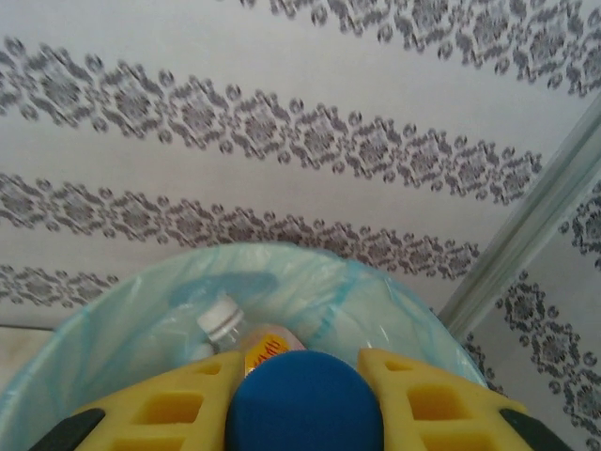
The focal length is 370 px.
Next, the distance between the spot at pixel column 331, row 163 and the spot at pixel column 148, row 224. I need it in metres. 0.219m
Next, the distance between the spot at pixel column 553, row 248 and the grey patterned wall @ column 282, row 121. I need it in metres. 0.347m
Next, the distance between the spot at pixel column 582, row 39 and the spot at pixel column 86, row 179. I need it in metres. 0.495m
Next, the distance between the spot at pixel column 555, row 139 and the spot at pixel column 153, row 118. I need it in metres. 0.418m
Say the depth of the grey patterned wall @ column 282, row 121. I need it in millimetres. 361mm
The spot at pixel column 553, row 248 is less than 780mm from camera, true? yes
